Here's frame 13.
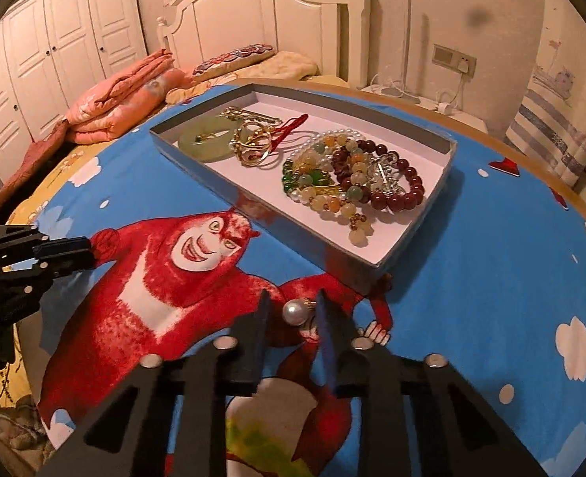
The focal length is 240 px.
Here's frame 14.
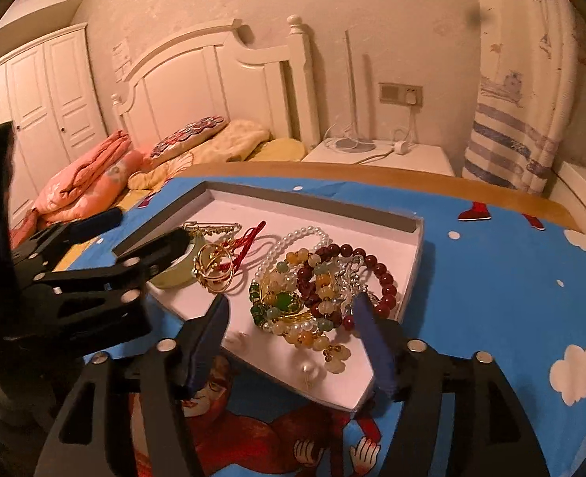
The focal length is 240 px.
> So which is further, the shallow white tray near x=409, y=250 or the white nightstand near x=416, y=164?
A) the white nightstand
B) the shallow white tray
A) the white nightstand
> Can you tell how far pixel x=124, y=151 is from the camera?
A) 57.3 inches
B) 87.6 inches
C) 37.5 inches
C) 37.5 inches
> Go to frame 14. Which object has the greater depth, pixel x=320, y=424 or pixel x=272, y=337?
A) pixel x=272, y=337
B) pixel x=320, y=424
A) pixel x=272, y=337
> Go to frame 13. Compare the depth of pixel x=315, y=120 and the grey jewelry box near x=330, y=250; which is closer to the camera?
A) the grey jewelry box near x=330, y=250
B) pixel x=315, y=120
A) the grey jewelry box near x=330, y=250
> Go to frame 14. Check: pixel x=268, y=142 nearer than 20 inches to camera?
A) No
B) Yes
A) No
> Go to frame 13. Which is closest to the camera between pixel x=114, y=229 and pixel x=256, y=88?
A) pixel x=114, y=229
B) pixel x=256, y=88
A) pixel x=114, y=229
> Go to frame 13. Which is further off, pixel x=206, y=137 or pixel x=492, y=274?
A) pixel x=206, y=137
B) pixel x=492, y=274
A) pixel x=206, y=137
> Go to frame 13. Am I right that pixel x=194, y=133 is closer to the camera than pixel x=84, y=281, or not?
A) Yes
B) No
B) No
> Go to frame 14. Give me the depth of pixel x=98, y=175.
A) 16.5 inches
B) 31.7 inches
B) 31.7 inches
